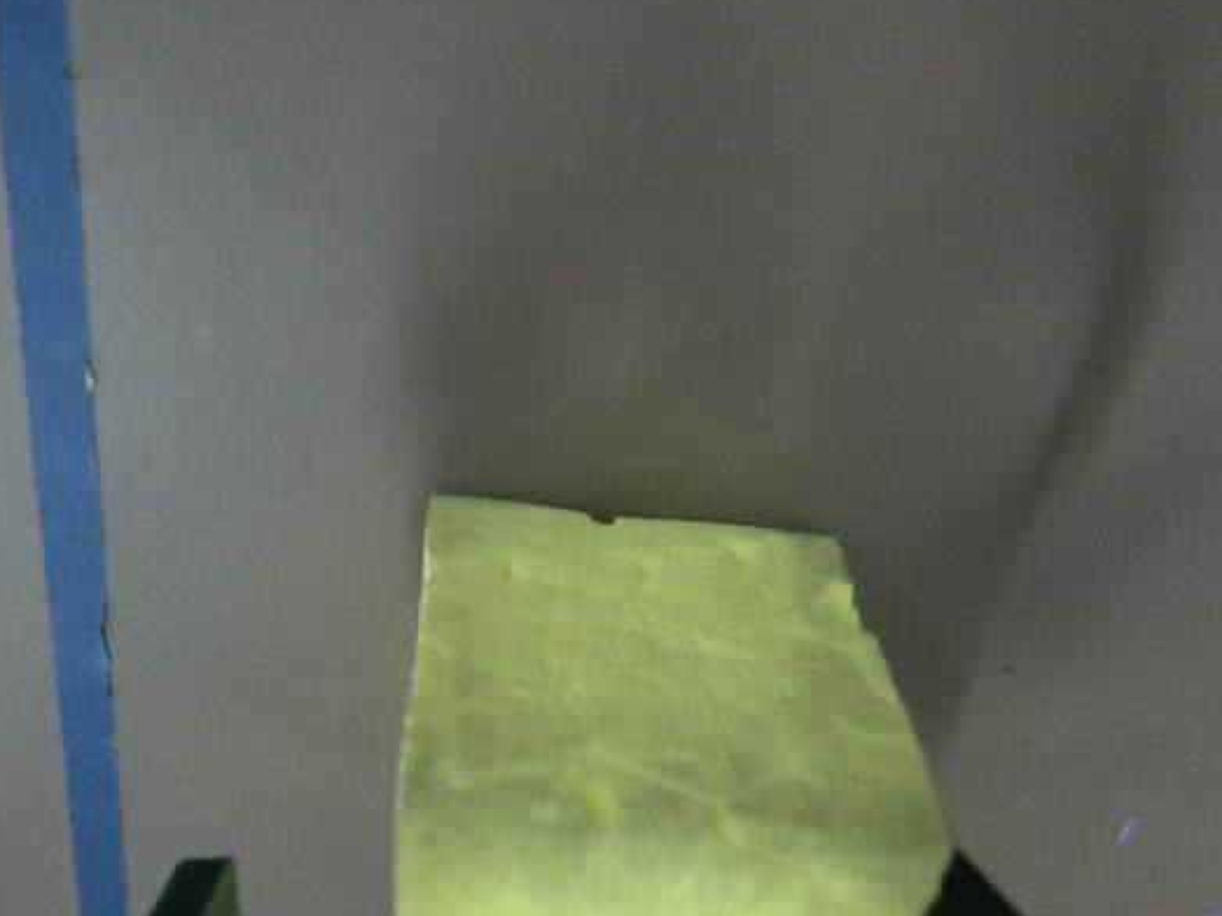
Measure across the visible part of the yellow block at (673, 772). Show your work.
True span: about 6.0 cm
Endpoints: (403, 764), (931, 780)
Apparent span = sqrt((931 - 403)^2 + (780 - 764)^2) = 528 px
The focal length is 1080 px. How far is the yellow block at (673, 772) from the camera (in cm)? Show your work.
Distance from the camera = focal length * true span / apparent span = 1080 * 6.0 / 528 = 12.3 cm
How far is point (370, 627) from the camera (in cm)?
17.8
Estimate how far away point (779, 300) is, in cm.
14.6
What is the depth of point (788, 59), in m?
0.131
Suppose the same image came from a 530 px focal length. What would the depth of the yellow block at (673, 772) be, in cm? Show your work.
Distance from the camera = focal length * true span / apparent span = 530 * 6.0 / 528 = 6.0 cm
